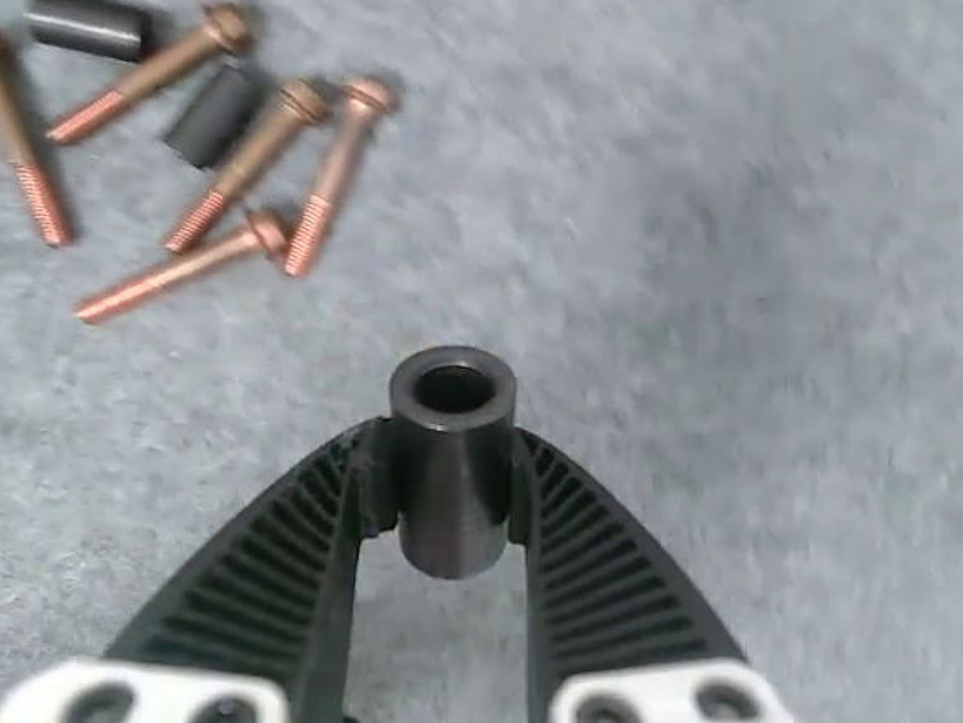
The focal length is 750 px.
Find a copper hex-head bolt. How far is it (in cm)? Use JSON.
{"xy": [226, 32], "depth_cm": 25.7}
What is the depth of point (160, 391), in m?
0.269
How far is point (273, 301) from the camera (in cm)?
27.3
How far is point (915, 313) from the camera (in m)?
0.311
